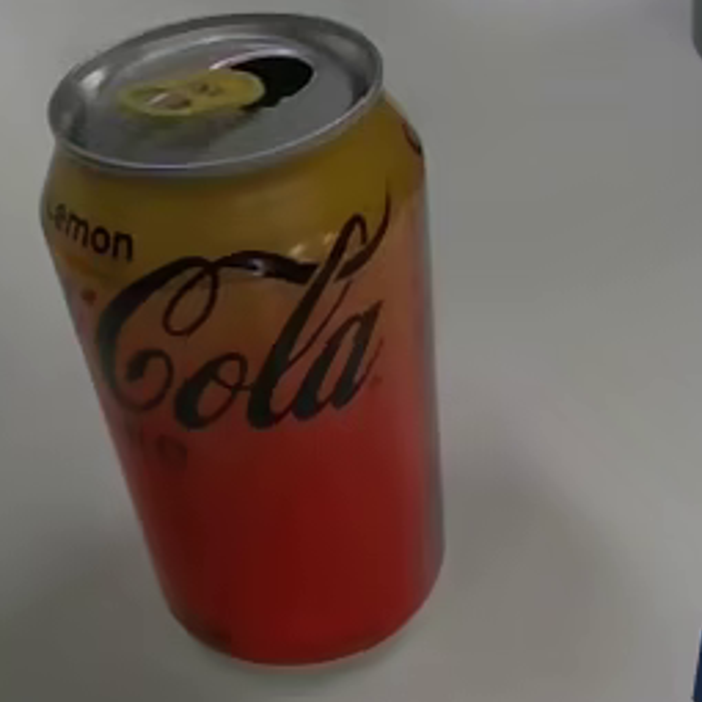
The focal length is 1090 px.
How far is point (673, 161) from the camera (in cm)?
36.7
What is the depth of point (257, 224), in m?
0.16
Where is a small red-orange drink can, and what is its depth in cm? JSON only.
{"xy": [243, 268], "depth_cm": 16.1}
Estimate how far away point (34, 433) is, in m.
0.29
